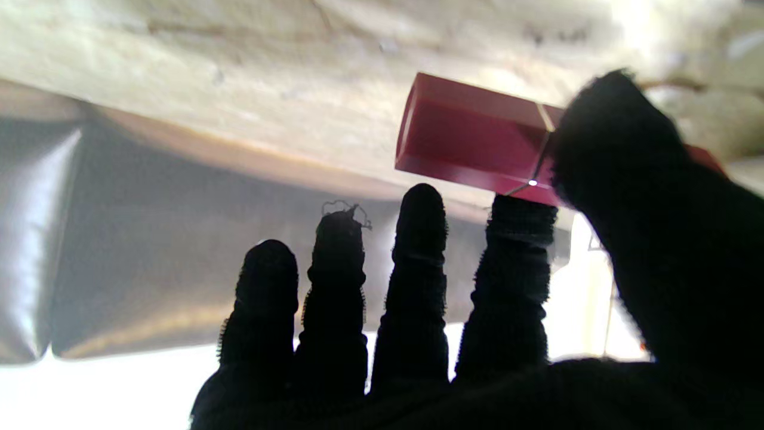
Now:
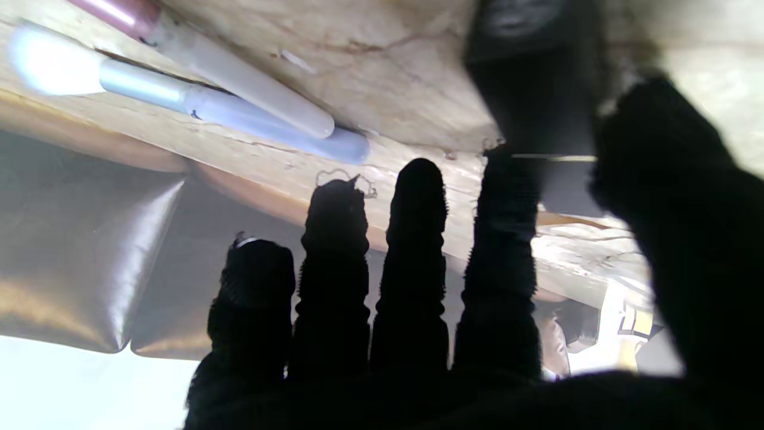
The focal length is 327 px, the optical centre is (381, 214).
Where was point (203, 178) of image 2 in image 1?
[108, 125]
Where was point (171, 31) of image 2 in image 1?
out of view
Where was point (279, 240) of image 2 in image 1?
[228, 197]
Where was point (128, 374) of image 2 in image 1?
[57, 384]
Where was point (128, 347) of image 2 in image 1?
[49, 353]
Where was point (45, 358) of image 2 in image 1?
out of view
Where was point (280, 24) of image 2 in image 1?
out of view
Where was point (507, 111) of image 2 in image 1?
moved
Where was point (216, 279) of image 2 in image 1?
[154, 252]
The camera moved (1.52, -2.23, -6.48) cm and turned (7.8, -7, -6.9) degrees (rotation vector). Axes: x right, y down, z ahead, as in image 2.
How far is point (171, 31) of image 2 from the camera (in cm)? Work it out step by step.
Same point in image 1: out of view, so can't triangulate
Depth by eye: about 9.4 cm
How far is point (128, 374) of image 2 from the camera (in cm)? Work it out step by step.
Same point in image 1: (57, 384)
Lens distortion: too large to triangulate
Depth by eye: about 34.1 cm
